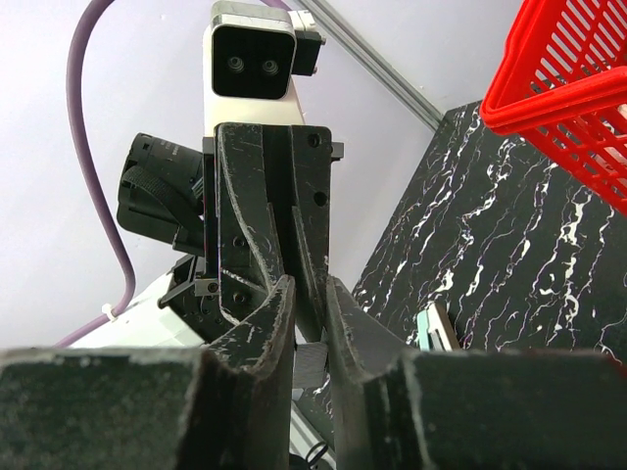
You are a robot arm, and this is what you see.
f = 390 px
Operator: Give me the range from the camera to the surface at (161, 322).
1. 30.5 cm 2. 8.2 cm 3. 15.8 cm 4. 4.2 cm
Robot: 1
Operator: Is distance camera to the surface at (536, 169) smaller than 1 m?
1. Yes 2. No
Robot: 1
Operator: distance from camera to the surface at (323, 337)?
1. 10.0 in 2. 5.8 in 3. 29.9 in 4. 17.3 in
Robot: 2
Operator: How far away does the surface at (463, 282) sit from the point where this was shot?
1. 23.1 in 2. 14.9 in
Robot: 1
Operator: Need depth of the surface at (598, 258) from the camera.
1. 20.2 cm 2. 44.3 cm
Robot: 2
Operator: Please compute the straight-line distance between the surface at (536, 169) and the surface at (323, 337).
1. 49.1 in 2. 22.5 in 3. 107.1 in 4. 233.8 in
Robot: 2
